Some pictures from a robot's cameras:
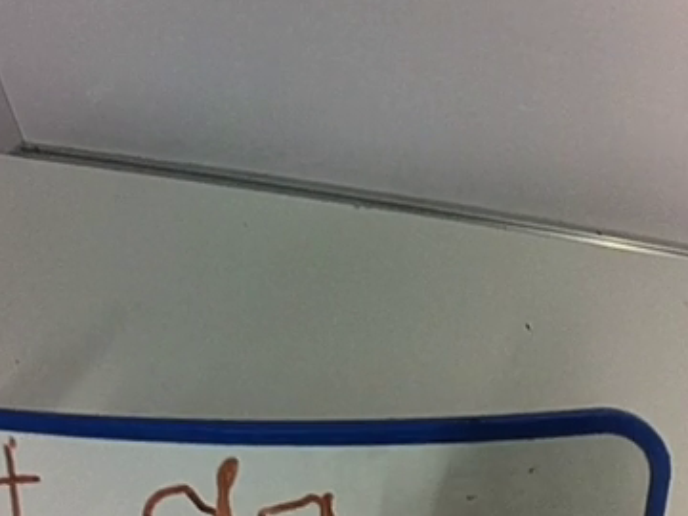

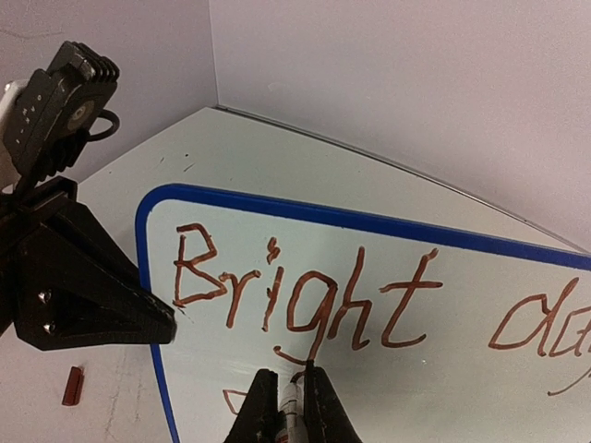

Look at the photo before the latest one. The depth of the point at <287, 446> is 0.17 metres.
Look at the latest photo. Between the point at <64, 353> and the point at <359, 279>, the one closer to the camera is the point at <359, 279>.
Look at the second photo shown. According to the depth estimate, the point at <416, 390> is 0.12 metres from the camera.
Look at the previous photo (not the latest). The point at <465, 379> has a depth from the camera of 0.42 metres.
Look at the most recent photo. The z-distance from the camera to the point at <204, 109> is 0.66 metres.
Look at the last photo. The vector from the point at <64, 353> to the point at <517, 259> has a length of 0.39 metres.
